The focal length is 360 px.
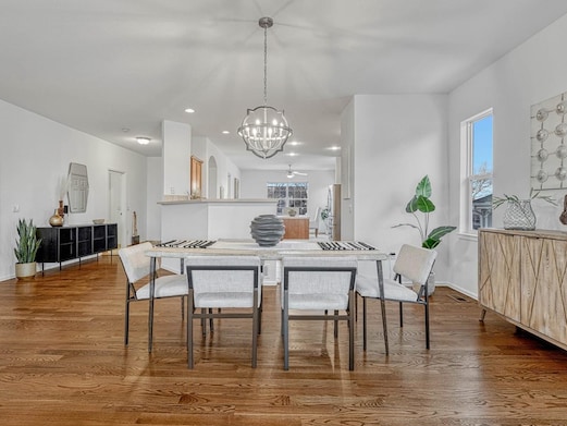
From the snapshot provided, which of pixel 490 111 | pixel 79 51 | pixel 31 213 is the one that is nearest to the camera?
pixel 79 51

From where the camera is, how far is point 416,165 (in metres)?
4.99

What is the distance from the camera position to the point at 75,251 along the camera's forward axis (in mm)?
6085

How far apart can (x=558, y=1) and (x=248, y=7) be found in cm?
236

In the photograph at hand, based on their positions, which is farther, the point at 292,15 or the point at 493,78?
the point at 493,78

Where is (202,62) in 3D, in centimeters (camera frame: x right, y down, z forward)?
(-87, -162, 382)

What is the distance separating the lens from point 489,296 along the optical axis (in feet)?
10.8

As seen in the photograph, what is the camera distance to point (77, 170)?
270 inches

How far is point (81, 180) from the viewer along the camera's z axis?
6978 mm

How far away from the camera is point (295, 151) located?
959 cm

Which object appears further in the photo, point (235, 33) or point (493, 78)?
point (493, 78)

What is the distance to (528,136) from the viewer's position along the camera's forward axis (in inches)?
136

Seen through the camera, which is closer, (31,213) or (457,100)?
(457,100)

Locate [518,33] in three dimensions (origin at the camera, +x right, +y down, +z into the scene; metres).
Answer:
(2.11, -1.61, 3.30)

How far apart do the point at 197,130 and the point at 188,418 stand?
589 centimetres

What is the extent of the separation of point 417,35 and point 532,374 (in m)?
2.82

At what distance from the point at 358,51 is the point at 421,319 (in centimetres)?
270

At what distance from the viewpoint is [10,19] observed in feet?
9.35

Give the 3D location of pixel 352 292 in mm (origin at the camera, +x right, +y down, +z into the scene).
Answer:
(455, 531, 2398)

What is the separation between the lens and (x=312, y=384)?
2189mm

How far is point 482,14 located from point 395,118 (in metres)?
2.06

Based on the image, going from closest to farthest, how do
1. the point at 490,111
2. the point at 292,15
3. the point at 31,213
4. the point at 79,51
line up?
the point at 292,15 → the point at 79,51 → the point at 490,111 → the point at 31,213

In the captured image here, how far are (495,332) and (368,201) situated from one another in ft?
7.43
